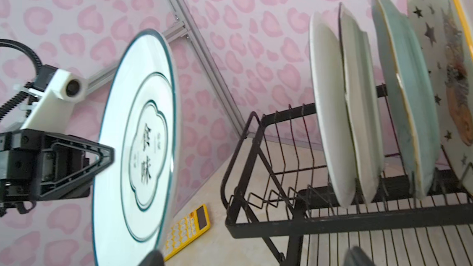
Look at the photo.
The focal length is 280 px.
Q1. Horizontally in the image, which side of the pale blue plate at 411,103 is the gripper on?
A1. left

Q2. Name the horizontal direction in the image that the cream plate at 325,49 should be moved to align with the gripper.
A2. left

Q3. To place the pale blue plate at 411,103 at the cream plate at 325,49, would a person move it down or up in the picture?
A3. up

